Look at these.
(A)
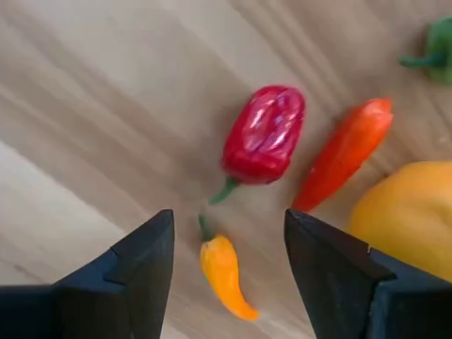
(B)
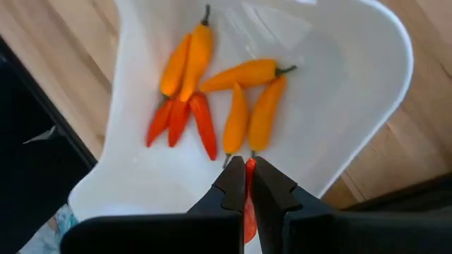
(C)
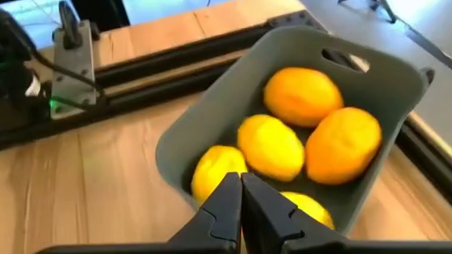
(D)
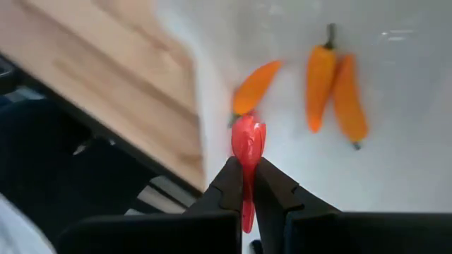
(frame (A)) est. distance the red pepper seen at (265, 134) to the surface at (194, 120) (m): 0.03
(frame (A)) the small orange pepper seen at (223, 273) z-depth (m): 0.14
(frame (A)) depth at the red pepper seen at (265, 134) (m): 0.11
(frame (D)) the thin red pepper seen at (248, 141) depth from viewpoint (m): 0.10
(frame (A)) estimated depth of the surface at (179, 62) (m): 0.12
